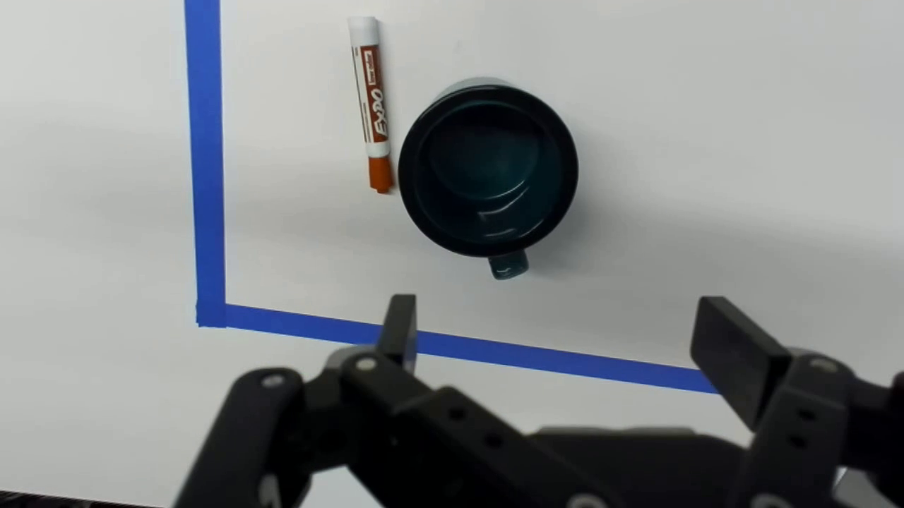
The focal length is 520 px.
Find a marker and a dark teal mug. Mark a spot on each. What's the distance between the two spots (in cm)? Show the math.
Marker: pixel (362, 25), depth ~ 34.4 cm
Dark teal mug: pixel (488, 159), depth ~ 35.9 cm
Offset across the image ~ 12.1 cm
Depth offset = 35.9 - 34.4 = 1.5 cm
Straight-line distance = sqrt(offset across the image**2 + depth offset**2) = sqrt(12.1**2 + 1.5**2) = 12.2 cm
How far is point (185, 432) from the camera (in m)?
0.499
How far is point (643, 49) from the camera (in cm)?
35.5
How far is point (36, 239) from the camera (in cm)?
41.5
